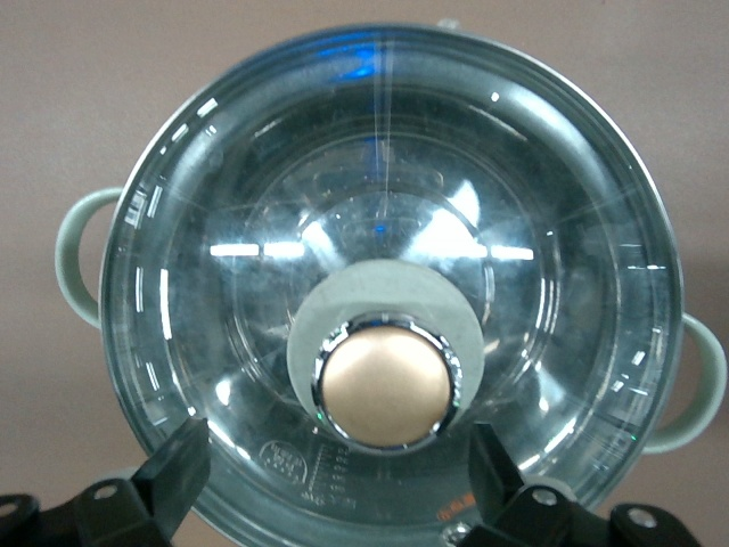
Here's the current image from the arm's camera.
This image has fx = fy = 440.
Q: What's the straight distance from pixel column 227, row 147 over to the copper knob near column 383, row 384? Reply in plain English.
A: Pixel column 227, row 147 and the copper knob near column 383, row 384 are 12.2cm apart.
Q: Can you tell me which is farther away, pixel column 390, row 73 or pixel column 472, row 450? Reply in plain English.
A: Ranking pixel column 390, row 73 and pixel column 472, row 450 by depth, the farther comes out as pixel column 390, row 73.
Q: Say which is nearer to the lens: pixel column 532, row 508 or pixel column 303, row 153. Reply in plain English.
A: Looking at pixel column 532, row 508 and pixel column 303, row 153, what sits nearer the lens is pixel column 532, row 508.
